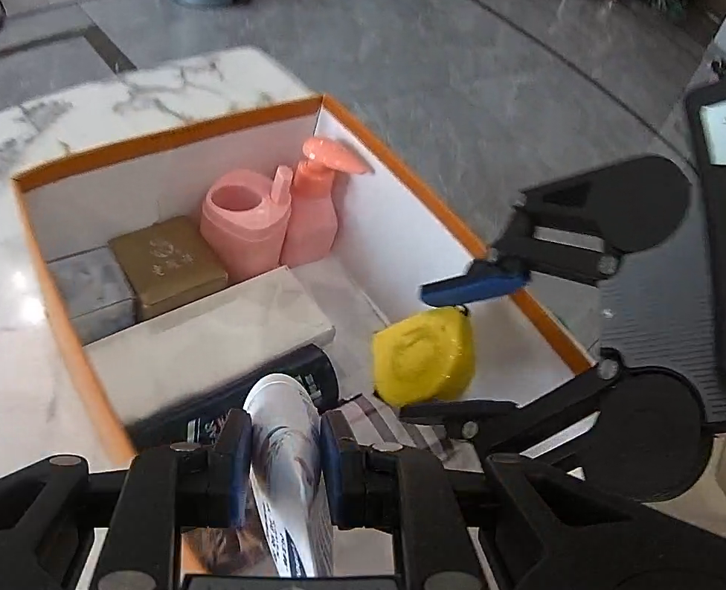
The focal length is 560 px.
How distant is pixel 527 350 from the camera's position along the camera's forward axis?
293 mm

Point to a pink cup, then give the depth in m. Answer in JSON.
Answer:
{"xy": [241, 231], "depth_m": 0.313}

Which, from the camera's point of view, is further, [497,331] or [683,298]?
[497,331]

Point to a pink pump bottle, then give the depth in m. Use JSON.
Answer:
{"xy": [315, 210], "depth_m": 0.357}

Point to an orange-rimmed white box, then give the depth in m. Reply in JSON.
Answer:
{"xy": [170, 138], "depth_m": 0.287}

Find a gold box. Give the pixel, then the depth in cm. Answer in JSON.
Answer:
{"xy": [166, 263], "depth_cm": 30.9}

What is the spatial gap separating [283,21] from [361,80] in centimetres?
35.3

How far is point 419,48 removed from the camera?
61.16 inches

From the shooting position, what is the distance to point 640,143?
1612 mm

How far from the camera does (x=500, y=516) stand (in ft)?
0.280

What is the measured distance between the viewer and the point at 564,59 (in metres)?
1.866

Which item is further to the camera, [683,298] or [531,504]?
[683,298]

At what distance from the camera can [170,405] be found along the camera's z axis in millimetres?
274

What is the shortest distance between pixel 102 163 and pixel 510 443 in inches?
9.52

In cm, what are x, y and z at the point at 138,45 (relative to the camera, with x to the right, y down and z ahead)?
(-55.5, -64.1, 122.3)

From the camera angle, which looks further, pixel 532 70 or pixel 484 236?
pixel 532 70

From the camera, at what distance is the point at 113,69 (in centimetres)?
114.0

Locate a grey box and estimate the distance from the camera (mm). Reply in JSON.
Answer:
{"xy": [91, 293], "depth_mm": 286}

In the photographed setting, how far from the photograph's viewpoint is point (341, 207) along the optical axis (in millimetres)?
377

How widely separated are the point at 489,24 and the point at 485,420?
79.11 inches

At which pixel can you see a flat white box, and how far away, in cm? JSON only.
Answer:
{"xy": [214, 323], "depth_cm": 31.2}

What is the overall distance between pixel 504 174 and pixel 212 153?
103.6 cm

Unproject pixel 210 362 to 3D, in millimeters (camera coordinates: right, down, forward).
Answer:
(-84, 38, 296)
